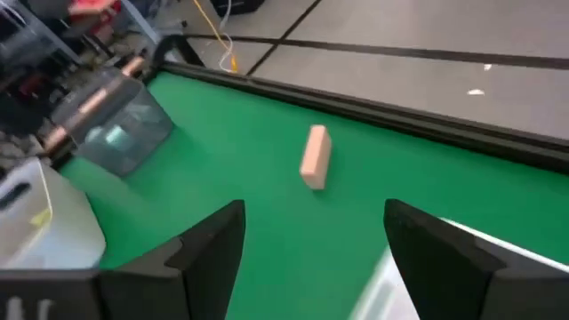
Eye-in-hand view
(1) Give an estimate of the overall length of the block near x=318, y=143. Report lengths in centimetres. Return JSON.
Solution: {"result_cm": 6.7}
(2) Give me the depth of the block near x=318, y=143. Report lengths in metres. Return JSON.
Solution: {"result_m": 0.295}
